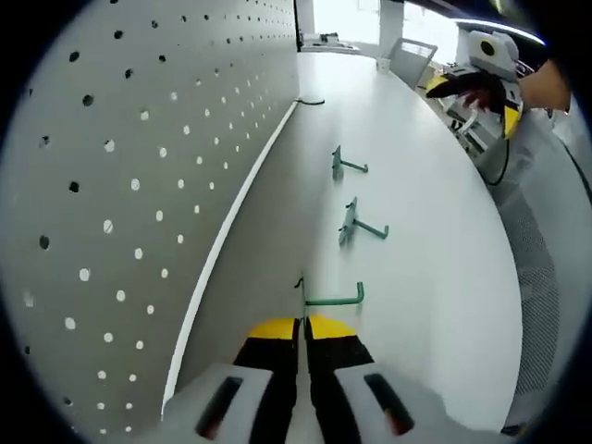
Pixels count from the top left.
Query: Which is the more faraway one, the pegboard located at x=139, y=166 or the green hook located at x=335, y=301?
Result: The farther one is the green hook.
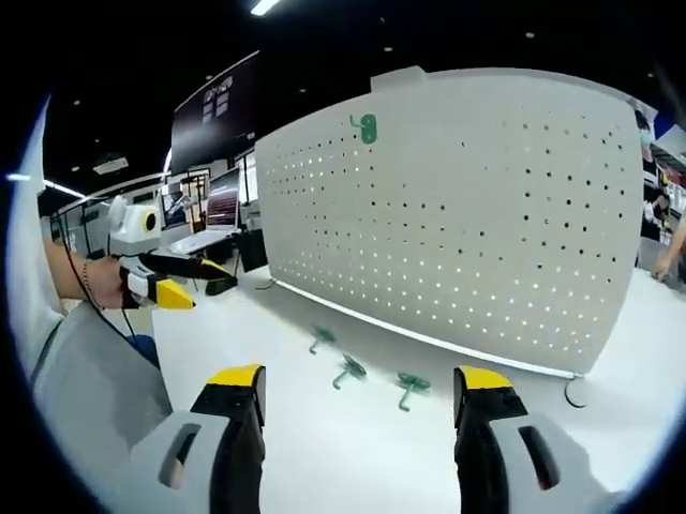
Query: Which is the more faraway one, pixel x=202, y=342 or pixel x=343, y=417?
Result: The farther one is pixel x=202, y=342.
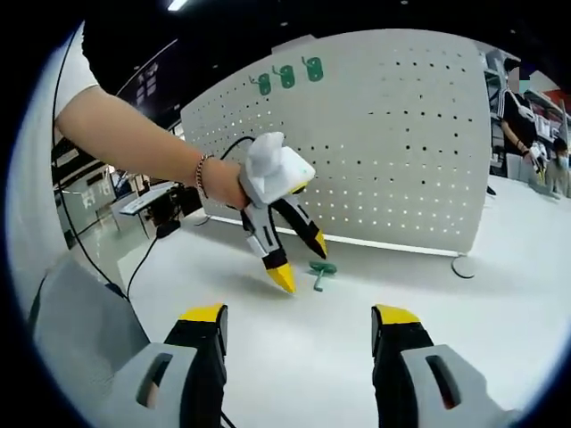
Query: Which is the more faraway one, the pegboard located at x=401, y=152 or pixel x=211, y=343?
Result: The farther one is the pegboard located at x=401, y=152.
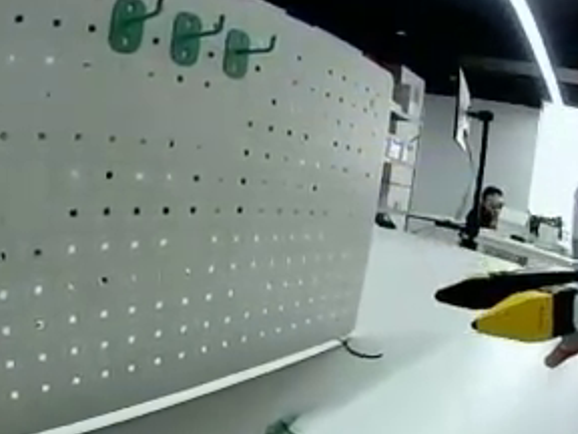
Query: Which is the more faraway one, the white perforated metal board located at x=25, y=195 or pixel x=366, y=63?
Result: The farther one is pixel x=366, y=63.
